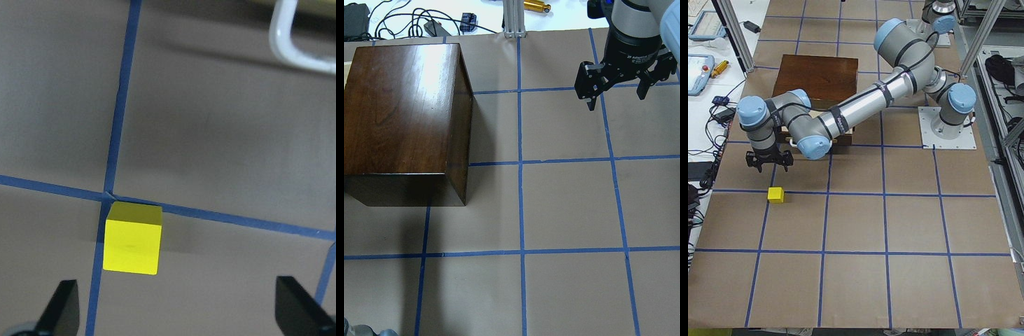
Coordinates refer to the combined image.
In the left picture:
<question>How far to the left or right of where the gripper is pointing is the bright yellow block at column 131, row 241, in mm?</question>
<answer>Left: 29 mm</answer>
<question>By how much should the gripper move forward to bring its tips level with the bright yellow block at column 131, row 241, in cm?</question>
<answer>13.2 cm</answer>
